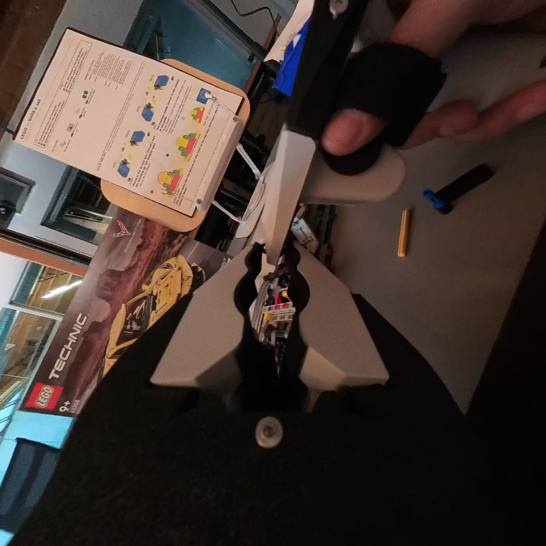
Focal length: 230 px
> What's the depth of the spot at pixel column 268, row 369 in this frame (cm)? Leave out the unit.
9.4
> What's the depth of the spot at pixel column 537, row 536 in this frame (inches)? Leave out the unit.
2.7
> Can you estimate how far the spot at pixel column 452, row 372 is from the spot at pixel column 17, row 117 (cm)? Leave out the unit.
450.6
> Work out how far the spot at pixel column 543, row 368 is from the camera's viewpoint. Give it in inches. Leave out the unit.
3.1
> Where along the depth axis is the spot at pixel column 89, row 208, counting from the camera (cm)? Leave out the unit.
410.0
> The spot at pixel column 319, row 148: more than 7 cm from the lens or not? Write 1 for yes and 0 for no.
1
